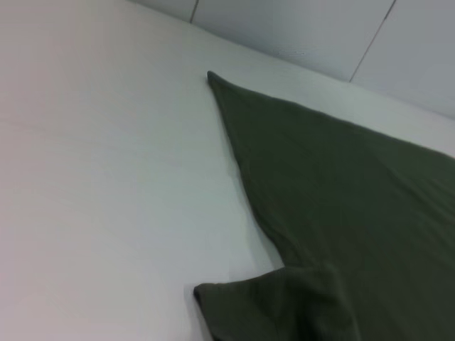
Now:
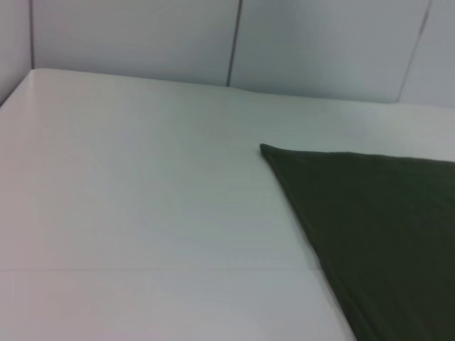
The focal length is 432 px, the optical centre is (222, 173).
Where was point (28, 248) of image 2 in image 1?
out of view
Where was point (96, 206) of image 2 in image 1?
[15, 71]
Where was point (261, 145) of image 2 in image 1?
[209, 73]
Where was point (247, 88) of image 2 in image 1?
[208, 30]
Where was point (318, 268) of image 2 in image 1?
[237, 176]
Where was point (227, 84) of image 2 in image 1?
[190, 21]
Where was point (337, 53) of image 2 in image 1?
[304, 16]
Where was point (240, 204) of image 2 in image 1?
[174, 112]
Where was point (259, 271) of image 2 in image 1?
[176, 164]
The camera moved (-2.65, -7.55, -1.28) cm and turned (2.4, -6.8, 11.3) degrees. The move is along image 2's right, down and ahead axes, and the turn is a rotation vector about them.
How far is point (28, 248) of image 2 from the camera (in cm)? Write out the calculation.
Same point in image 1: out of view, so can't triangulate
Depth by eye ~ 36.9 cm
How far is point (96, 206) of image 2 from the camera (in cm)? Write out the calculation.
Same point in image 1: (15, 71)
Lens distortion: small
With the camera's turn undone = (15, 71) rotated by (-2.4, 6.8, -11.3) degrees = (63, 129)
Shift in y = 129 - 206 = -77 px
Pixels from centre = 129 - 173 = -44 px
Depth = (focal length * move down - pixels from centre * move ahead) / shift = (432 * (-7.55) - (-44) * (-1.28)) / (-77) = (-3261.6 - 56.32) / (-77) = -3317.92 / (-77) = 43.1 cm
